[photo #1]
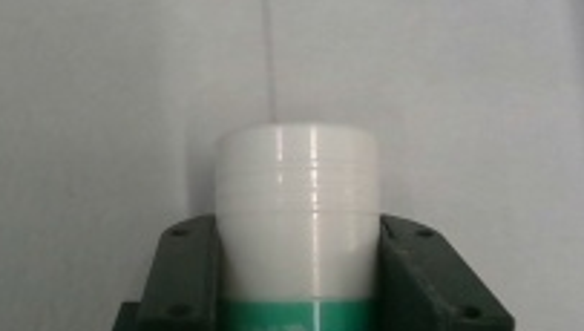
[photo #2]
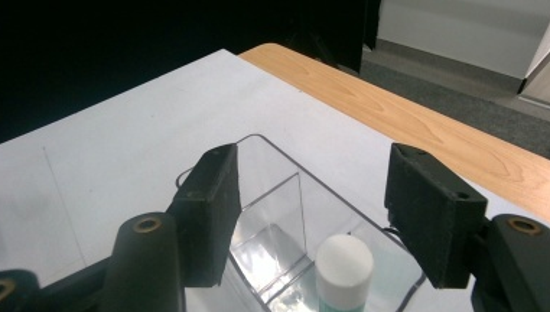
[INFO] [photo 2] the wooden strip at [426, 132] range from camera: 35.8 cm
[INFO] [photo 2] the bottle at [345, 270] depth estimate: 13.7 cm
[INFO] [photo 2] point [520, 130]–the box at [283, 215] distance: 144.4 cm
